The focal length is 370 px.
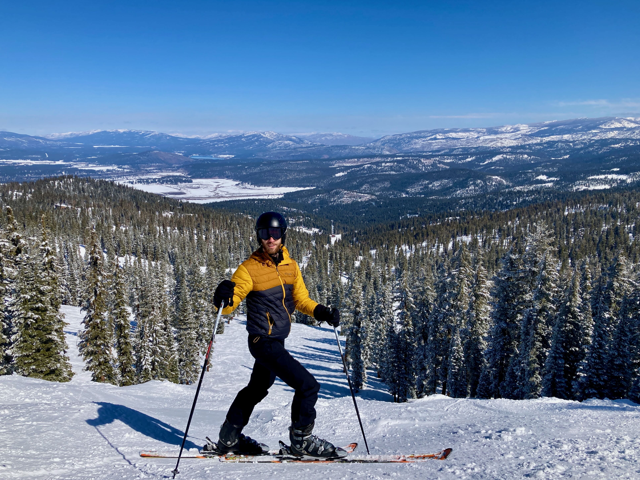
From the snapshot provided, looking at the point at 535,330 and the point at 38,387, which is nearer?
the point at 38,387

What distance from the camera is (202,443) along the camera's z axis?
7293 millimetres

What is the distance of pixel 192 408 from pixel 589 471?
557cm

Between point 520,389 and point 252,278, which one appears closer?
point 252,278

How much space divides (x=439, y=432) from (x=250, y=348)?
4773 mm

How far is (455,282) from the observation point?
28.3 meters

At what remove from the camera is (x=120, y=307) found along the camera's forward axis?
87.8ft

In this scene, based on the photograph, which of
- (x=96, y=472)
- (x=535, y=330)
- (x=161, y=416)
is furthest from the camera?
(x=535, y=330)

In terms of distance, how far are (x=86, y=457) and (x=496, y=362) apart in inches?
1005

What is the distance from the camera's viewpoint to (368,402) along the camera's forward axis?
11.2 meters

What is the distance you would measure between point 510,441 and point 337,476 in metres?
3.21

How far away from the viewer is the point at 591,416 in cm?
740

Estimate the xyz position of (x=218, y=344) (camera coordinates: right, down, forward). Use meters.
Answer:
(-13.93, 14.42, 50.89)

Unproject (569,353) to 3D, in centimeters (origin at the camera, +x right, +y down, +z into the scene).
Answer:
(1806, 826, 2684)

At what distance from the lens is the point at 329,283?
257ft

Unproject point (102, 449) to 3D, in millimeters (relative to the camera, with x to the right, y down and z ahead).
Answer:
(-3660, 3535, 6206)

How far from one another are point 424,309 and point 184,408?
24173 millimetres

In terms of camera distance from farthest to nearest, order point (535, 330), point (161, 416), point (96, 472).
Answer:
point (535, 330) → point (161, 416) → point (96, 472)

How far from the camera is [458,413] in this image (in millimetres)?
9416

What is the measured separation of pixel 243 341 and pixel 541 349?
40.2 m

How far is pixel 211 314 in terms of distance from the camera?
2000 inches

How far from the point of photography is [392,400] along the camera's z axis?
35714mm

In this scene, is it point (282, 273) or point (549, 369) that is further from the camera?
point (549, 369)
